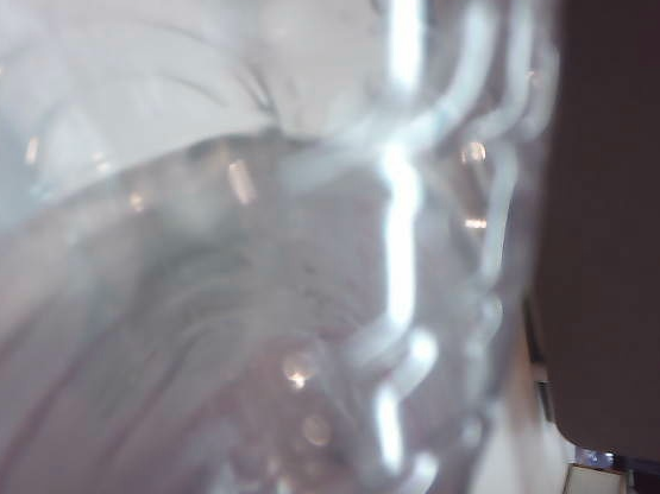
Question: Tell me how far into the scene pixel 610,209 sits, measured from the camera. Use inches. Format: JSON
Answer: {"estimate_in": 20.4}

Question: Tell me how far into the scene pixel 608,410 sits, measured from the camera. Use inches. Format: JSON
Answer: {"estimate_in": 24.6}

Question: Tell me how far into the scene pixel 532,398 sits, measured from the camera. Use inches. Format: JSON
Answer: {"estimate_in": 25.4}

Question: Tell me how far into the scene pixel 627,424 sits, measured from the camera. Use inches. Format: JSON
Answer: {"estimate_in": 24.3}

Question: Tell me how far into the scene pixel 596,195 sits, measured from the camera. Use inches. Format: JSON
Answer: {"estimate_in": 20.4}

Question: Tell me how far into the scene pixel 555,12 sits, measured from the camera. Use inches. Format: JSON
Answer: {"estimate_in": 18.4}

